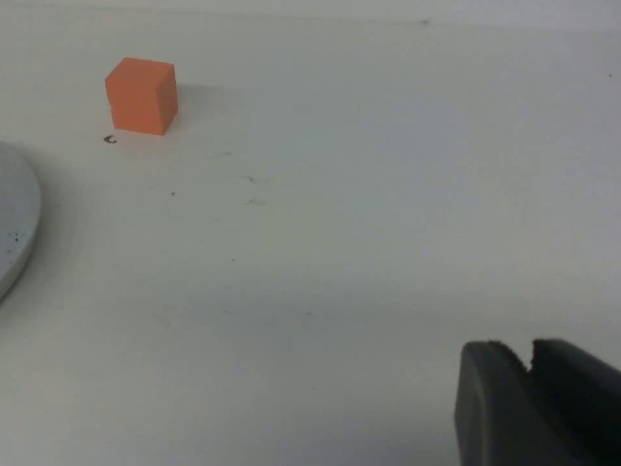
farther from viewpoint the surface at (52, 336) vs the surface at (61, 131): surface at (61, 131)
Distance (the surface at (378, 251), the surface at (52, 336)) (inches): 6.8
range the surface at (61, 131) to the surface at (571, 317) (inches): 12.9
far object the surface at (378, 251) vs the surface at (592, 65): surface at (592, 65)
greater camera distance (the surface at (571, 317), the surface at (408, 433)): surface at (571, 317)
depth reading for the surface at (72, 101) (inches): 16.3
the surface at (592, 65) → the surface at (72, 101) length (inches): 16.5
